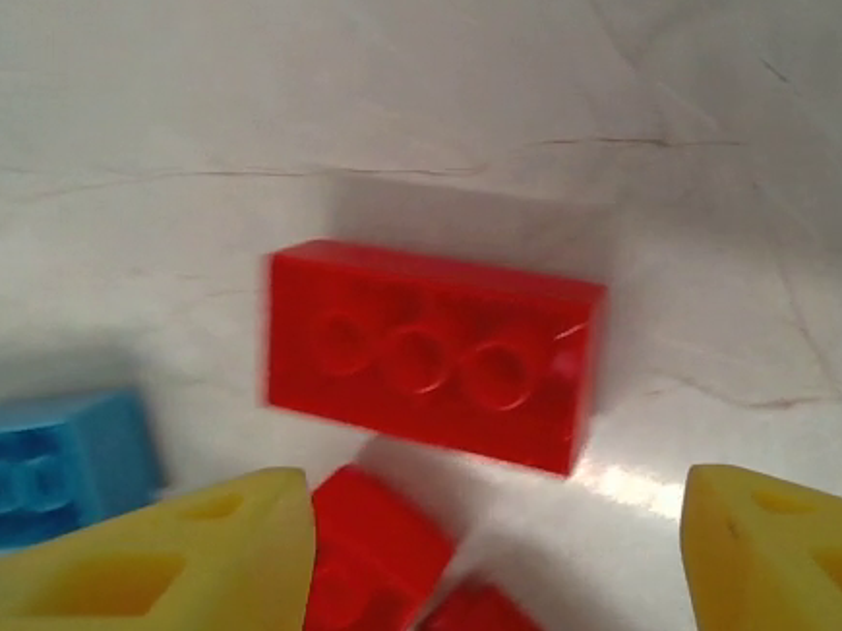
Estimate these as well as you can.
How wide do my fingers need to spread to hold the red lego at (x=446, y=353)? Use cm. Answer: 3.4 cm
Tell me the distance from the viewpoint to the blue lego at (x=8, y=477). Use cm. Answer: 18.1 cm
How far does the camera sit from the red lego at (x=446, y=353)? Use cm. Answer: 14.0 cm
